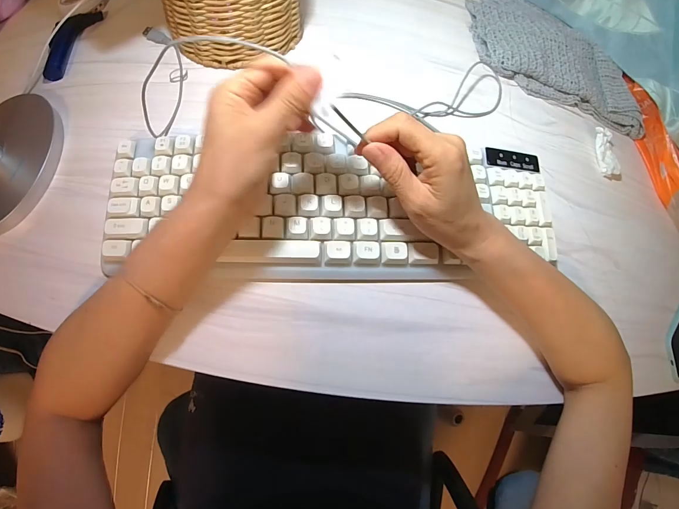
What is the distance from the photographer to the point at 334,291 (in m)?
0.291

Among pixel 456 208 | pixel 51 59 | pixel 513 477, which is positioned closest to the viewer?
pixel 456 208

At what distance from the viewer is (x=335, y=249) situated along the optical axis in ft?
0.912

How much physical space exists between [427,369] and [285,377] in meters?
0.119

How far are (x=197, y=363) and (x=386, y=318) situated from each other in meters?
0.156

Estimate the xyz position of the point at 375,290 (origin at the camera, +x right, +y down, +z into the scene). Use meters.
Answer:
(0.030, 0.030, 0.296)

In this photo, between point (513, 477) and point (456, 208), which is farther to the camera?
point (513, 477)

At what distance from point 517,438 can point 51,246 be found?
1371mm

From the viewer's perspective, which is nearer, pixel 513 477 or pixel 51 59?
pixel 51 59

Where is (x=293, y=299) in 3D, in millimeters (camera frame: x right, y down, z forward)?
(-36, 36, 284)

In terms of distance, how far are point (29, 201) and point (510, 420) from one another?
1436 millimetres

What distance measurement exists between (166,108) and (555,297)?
1.298 ft

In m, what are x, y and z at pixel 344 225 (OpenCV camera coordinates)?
(0.004, -0.022, 0.284)

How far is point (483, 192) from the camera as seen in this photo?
31.2 centimetres

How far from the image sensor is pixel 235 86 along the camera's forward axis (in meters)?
0.200

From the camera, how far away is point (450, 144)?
219 mm

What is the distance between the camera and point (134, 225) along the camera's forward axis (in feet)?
0.836

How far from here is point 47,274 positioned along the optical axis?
257 mm

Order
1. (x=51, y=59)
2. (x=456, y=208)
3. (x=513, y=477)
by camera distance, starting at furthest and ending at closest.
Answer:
(x=513, y=477) → (x=51, y=59) → (x=456, y=208)

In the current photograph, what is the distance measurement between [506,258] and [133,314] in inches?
10.61

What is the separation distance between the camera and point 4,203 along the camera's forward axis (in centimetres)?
24.8

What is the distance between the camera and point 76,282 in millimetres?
263
